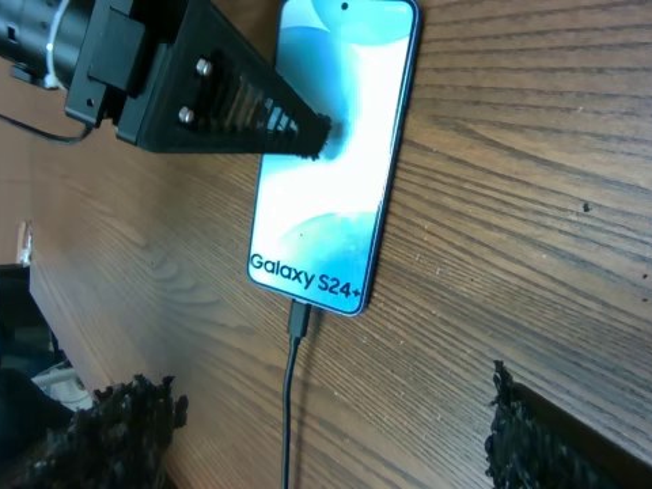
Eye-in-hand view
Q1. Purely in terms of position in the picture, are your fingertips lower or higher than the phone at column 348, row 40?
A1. Lower

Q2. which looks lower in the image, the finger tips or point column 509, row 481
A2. Point column 509, row 481

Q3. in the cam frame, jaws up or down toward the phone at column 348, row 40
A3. Up

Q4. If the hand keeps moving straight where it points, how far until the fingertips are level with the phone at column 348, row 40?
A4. 17.1 cm

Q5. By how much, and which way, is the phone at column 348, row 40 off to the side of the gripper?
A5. 0.4 cm right

